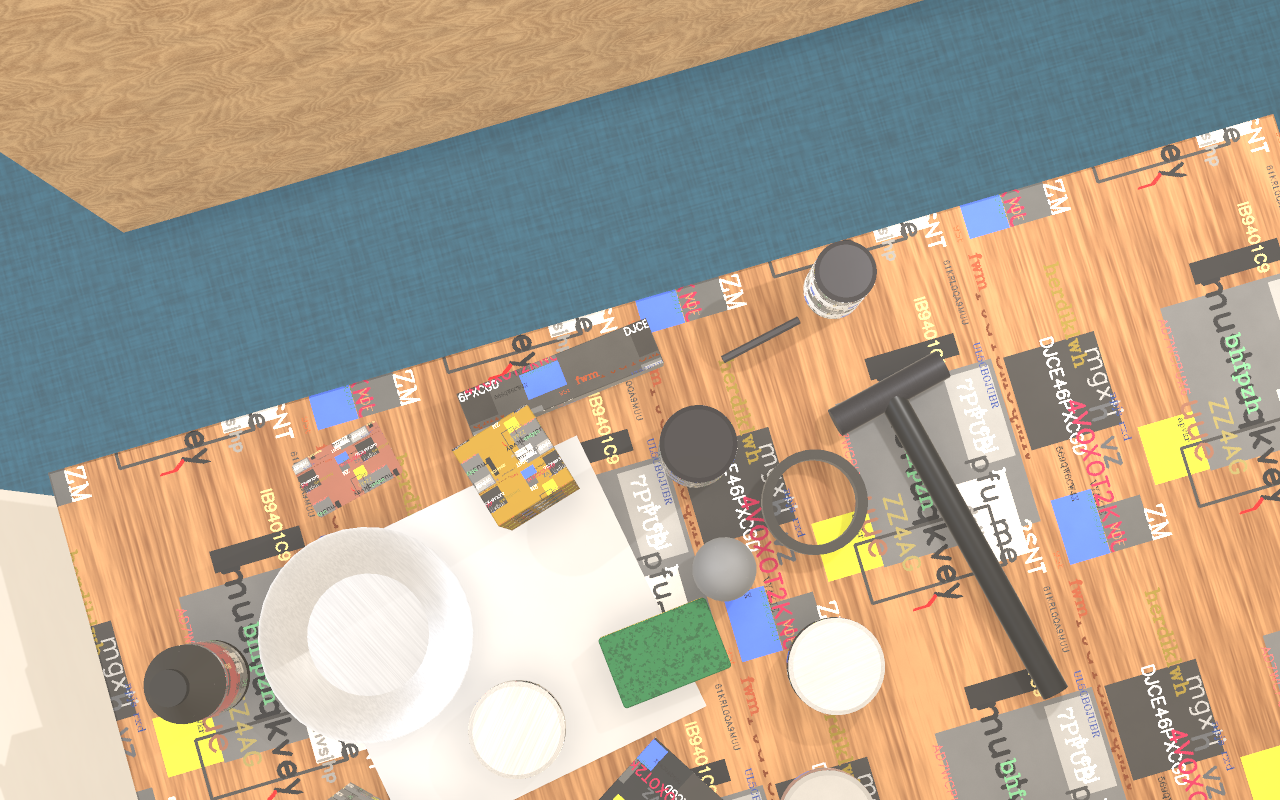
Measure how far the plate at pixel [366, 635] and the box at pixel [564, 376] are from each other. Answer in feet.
1.0 feet.
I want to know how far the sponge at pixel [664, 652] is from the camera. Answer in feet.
6.5 feet.
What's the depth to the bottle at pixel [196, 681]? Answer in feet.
6.1 feet.
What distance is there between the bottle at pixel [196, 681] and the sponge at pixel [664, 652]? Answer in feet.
1.3 feet.
